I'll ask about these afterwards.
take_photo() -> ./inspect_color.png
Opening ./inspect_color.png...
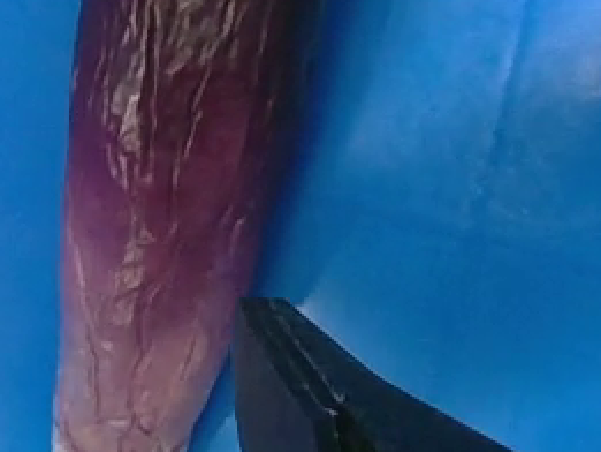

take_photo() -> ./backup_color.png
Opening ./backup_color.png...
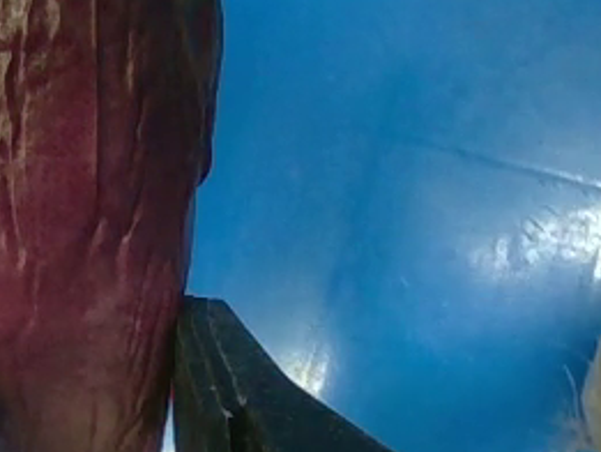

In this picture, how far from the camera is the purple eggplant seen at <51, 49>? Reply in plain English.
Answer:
I'd estimate 10 centimetres.
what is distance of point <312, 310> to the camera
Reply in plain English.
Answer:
Point <312, 310> sits about 25 centimetres away.
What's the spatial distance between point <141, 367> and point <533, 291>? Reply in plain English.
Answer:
Roughly 13 centimetres in a straight line.
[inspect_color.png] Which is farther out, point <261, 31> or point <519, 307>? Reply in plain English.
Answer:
Point <519, 307> is farther.
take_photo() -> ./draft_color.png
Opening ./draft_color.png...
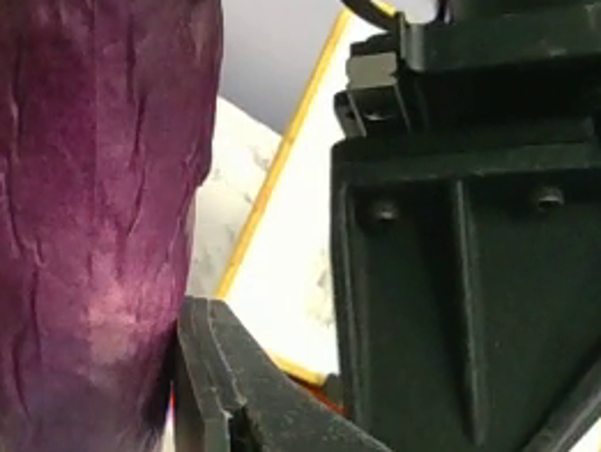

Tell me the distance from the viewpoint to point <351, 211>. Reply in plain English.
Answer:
Estimated at 20 centimetres.
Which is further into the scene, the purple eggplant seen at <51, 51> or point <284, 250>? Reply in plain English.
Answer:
Point <284, 250> is deeper.
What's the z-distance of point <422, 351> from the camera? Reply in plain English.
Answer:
20 centimetres.
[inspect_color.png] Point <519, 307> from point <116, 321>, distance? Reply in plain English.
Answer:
Just about 7 centimetres.
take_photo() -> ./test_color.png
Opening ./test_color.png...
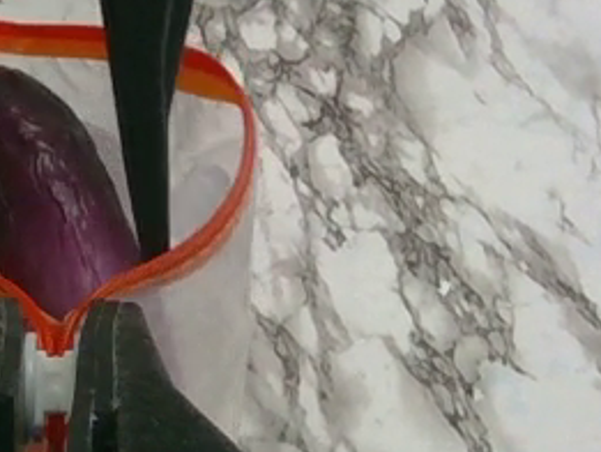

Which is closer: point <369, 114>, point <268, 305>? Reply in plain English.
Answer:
Point <268, 305> is closer to the camera.
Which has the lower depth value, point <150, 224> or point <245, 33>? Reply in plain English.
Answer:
That would be point <150, 224>.
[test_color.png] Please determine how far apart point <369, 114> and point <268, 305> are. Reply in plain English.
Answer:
14 centimetres or so.
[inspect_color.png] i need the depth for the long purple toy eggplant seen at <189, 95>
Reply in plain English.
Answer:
The camera is 16 centimetres from the long purple toy eggplant seen at <189, 95>.
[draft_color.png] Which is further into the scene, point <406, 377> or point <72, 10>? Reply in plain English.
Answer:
Farther: point <406, 377>
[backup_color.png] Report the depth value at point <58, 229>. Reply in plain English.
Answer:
It's about 11 centimetres away.
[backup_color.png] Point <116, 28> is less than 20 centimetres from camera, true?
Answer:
yes
